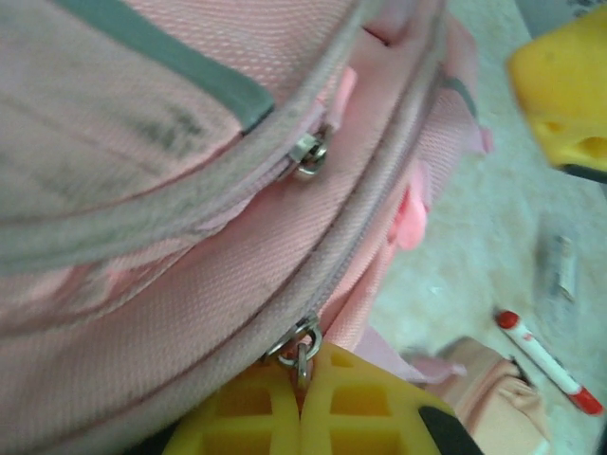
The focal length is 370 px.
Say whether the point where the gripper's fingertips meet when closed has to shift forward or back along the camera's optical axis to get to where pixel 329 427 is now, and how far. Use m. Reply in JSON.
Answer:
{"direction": "back", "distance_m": 0.035}

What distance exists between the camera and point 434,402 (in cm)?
6.6

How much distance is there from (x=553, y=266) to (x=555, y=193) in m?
0.12

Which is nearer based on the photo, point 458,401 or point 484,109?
point 458,401

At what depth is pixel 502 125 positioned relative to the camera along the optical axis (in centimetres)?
40.0

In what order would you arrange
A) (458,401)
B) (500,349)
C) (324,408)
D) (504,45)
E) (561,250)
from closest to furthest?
(324,408), (458,401), (500,349), (561,250), (504,45)

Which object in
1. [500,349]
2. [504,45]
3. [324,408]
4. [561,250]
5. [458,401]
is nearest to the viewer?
[324,408]

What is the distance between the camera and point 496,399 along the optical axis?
0.24 m

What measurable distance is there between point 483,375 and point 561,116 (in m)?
0.20

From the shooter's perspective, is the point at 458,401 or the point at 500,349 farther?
the point at 500,349

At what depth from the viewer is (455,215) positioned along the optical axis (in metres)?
0.31

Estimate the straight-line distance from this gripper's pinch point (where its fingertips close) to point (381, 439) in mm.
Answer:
36

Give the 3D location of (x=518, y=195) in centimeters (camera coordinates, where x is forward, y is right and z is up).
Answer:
(38.0, 22.7, 3.6)

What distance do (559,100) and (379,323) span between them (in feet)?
0.55

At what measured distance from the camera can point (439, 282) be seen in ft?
0.90

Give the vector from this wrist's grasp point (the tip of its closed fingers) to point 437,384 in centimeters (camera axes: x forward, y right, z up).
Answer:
(13.8, 8.7, -6.2)

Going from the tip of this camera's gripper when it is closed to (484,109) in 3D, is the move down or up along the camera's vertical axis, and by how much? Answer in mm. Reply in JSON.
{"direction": "up", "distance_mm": 161}

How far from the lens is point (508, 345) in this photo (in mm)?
302

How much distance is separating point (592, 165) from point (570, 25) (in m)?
0.04

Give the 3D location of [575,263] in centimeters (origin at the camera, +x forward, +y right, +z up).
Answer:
(36.8, 27.8, -3.2)

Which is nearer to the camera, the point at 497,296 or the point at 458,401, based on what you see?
the point at 458,401

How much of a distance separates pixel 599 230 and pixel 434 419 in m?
0.57

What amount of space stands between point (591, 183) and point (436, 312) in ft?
1.37

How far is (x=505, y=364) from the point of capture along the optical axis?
9.90 inches

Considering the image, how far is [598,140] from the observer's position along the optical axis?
94 mm

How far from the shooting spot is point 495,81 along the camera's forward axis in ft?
1.39

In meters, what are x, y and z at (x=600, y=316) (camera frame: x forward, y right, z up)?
(0.417, 0.343, -0.097)
